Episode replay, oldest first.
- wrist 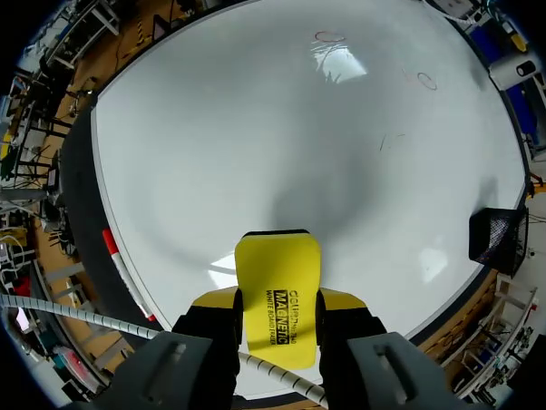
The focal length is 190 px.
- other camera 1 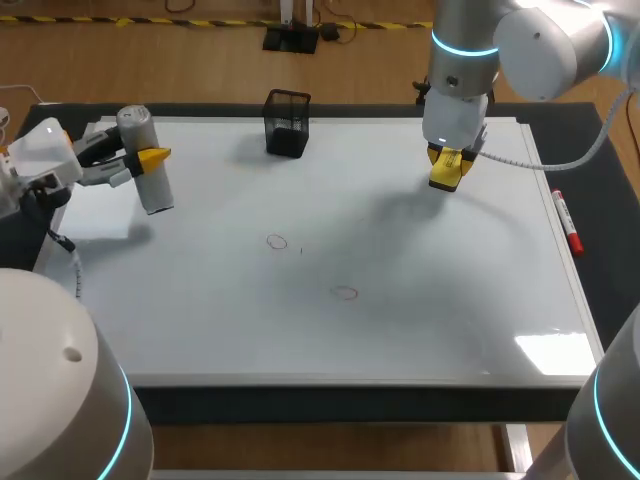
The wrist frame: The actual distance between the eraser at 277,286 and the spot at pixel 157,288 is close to 187 mm.
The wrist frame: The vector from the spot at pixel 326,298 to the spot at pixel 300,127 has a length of 155 mm.
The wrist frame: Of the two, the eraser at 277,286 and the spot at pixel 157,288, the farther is the spot at pixel 157,288.
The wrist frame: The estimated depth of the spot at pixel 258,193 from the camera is 182 mm.
